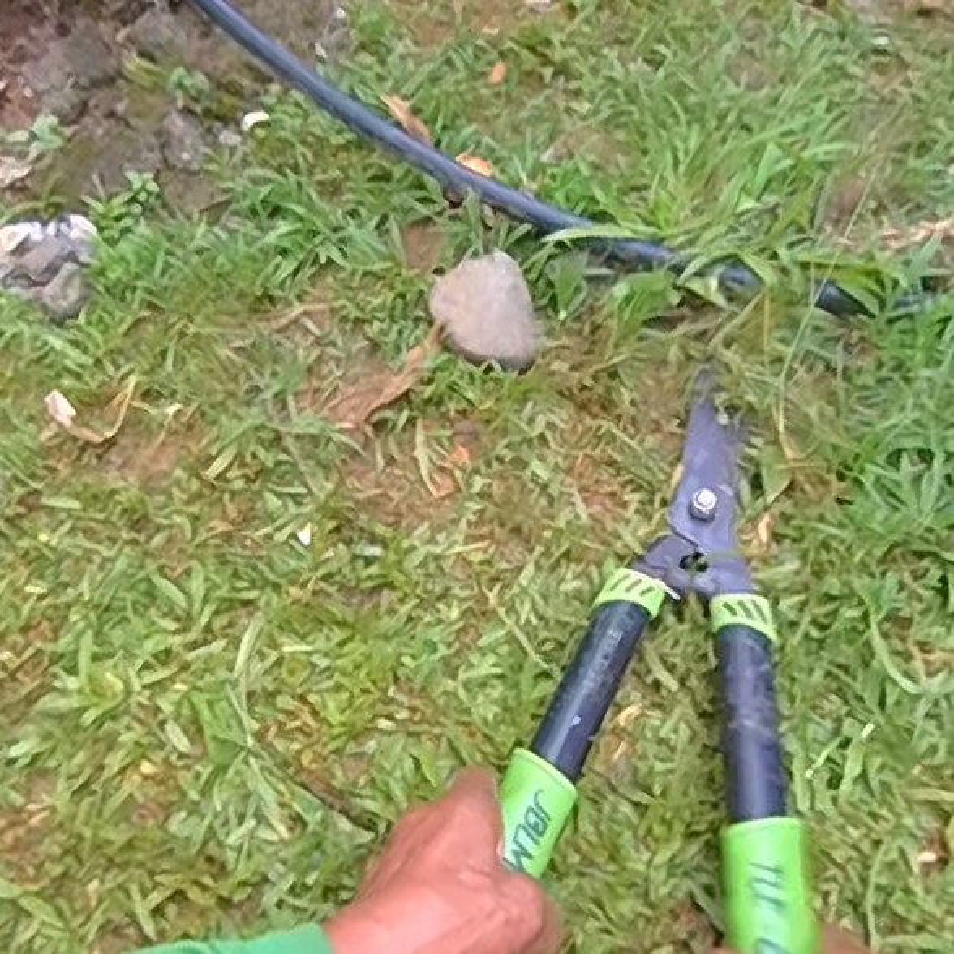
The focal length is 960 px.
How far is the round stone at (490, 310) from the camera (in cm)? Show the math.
Opposite edges: (501, 251), (501, 368)
True size: about 8.7 cm
Apparent size = 368 - 251 = 117 px
Distance = focal length * true size / apparent size = 960 * 8.7 / 117 = 71.4 cm
